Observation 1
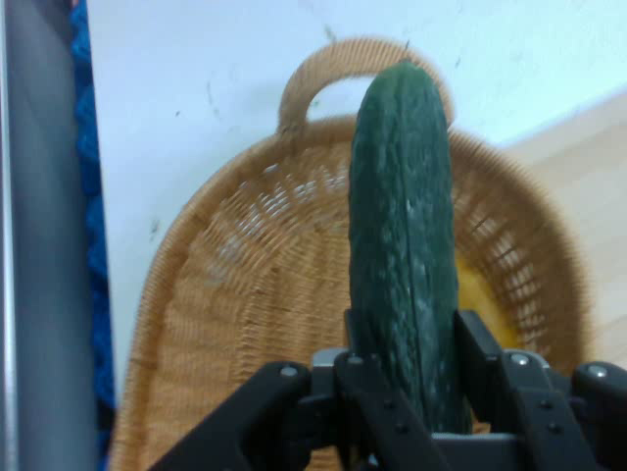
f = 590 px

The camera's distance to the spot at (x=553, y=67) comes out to 18.0 inches.
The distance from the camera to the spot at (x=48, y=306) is 24.6 inches.
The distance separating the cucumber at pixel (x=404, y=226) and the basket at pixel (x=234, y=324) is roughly 10.6 inches.
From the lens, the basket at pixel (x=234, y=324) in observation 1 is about 16.3 inches away.
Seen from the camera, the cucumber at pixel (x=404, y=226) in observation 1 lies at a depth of 6.5 inches.
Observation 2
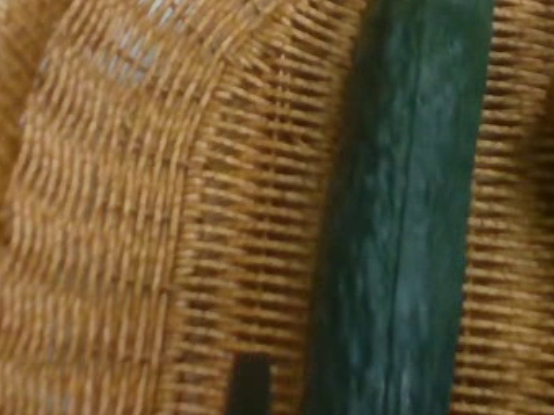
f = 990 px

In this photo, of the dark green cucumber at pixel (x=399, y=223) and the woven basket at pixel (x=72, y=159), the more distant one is the woven basket.
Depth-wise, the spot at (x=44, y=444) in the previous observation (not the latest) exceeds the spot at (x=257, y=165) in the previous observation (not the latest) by 6.6 inches.
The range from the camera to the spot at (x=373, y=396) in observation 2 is 8.8 inches.
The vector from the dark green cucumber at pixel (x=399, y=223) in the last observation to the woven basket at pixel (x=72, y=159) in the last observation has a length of 4.0 inches.
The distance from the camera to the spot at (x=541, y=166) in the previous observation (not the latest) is 16.9 inches.
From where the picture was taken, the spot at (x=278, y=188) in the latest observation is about 12.2 inches away.
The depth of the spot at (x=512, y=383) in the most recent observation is 11.1 inches.
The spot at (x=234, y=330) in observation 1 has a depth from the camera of 16.3 inches.
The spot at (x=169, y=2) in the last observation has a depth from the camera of 12.2 inches.
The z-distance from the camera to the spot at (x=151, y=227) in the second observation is 12.0 inches.
